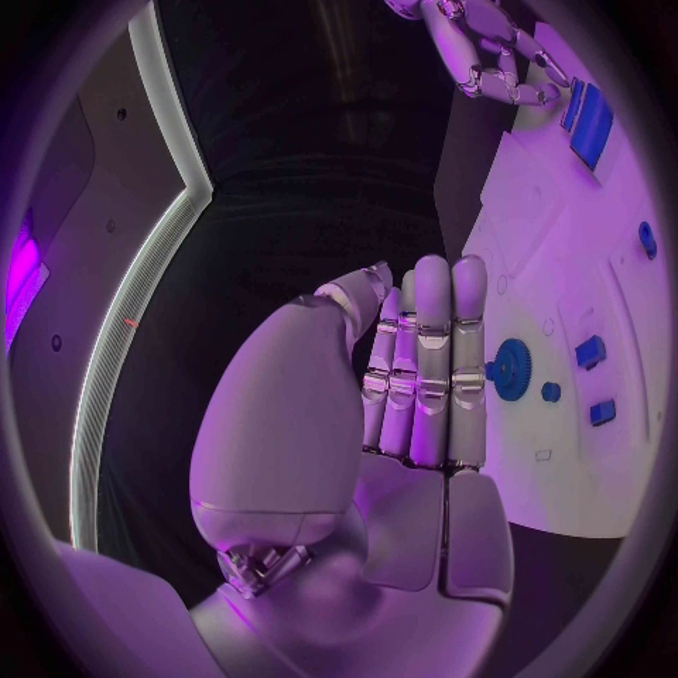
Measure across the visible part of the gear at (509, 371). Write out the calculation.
Physical size: about 5.8 cm
Edge pixels: (509, 339), (509, 400)
Size in pixels = 400 - 339 = 61 px
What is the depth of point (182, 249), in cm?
105.9
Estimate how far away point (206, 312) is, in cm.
85.6
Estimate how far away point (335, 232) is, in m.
0.910
